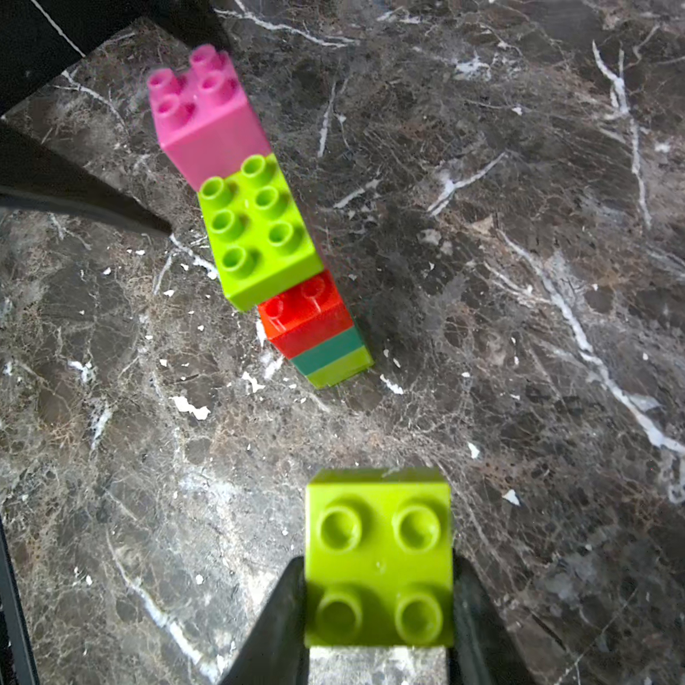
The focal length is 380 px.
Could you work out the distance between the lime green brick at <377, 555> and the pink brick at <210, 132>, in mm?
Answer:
129 millimetres
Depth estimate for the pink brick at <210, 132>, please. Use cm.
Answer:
12.6 centimetres
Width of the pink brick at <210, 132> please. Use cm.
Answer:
3.1 centimetres
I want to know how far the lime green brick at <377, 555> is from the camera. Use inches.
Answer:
3.2 inches
